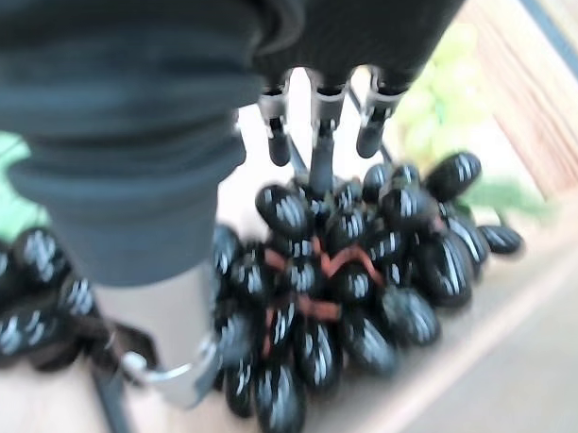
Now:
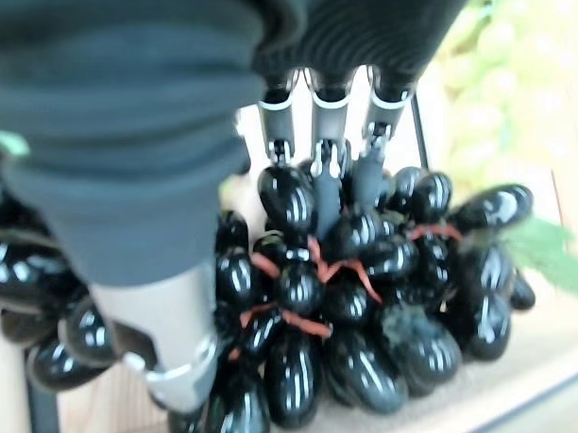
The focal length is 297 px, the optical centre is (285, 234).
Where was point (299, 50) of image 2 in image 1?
on the gripper
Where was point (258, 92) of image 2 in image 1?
on the gripper
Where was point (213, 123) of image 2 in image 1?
on the gripper
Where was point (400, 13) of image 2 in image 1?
on the gripper
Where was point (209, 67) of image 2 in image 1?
on the gripper
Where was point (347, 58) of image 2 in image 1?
on the gripper
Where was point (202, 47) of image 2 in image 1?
on the gripper
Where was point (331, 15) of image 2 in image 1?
on the gripper
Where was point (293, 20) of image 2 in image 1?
on the gripper
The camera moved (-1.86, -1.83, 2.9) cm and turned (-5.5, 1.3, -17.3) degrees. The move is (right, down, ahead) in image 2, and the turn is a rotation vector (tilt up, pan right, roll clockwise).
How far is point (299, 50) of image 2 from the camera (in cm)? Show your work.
In image 1: it moves with the camera, so can't triangulate
Depth by eye ≈ 7.5 cm
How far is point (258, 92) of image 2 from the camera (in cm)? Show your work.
In image 1: it moves with the camera, so can't triangulate
Depth by eye ≈ 6.1 cm
